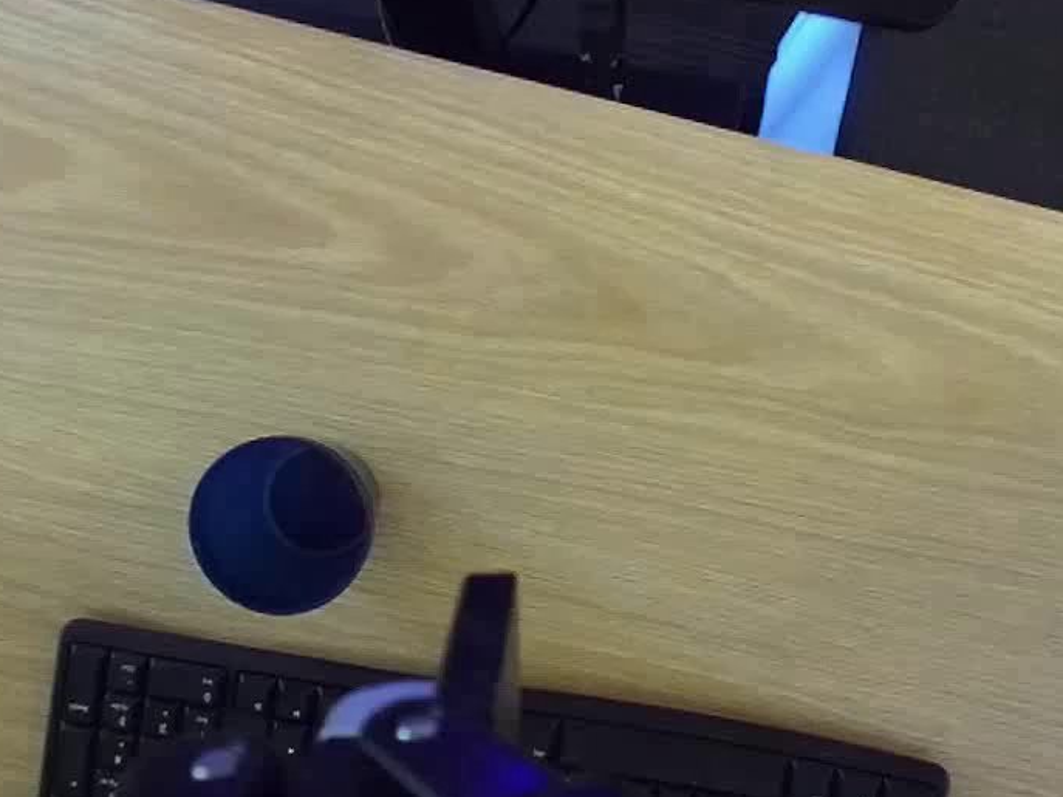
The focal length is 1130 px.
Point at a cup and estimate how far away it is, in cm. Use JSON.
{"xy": [282, 528], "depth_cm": 54.0}
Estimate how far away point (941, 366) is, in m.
0.564
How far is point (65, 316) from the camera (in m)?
0.537
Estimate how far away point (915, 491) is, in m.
0.572
